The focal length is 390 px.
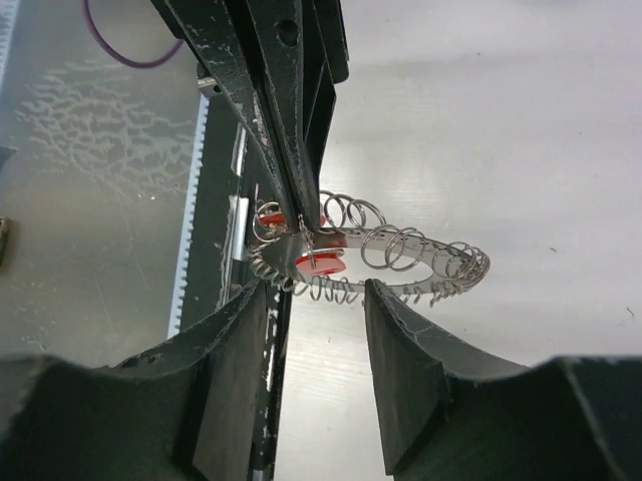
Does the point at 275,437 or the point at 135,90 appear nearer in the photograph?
the point at 275,437

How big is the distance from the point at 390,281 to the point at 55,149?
47.4 cm

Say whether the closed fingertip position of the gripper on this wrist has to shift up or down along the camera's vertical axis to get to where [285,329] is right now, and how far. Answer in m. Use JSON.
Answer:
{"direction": "down", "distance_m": 0.074}

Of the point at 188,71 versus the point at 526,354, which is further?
the point at 188,71

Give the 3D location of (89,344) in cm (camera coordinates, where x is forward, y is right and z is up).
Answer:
(45.9, -27.3, -12.1)

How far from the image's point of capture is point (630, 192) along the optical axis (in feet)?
1.141

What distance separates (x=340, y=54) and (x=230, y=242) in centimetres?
28.7

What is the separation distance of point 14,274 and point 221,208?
0.301 meters

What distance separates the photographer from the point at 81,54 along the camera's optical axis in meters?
0.536

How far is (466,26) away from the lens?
0.410 meters

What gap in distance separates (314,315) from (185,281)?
0.508ft

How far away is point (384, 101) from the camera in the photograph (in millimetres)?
419

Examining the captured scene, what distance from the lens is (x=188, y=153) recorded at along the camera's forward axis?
46.7 cm

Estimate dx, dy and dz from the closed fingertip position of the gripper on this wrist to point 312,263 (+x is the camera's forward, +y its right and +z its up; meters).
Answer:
(0.045, -0.002, 0.006)

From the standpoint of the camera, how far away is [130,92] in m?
0.504

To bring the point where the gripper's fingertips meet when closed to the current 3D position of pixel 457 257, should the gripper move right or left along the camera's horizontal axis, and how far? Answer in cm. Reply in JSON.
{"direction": "right", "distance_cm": 7.1}

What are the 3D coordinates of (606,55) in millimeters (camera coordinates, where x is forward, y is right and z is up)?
(371, 273, 178)

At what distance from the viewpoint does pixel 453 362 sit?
72 mm

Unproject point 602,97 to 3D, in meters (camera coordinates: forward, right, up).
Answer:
(0.366, 0.266, 0.136)

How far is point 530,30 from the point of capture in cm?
39.2

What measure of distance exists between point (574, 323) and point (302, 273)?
0.278 meters

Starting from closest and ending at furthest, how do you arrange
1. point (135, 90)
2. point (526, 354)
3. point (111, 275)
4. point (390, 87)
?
point (526, 354) → point (390, 87) → point (111, 275) → point (135, 90)

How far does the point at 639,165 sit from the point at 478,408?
16.20 inches

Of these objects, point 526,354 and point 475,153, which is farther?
point 475,153

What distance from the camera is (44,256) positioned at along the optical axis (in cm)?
49.6

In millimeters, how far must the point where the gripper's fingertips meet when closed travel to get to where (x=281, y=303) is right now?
271

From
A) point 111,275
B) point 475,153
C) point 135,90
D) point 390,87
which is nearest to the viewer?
point 475,153
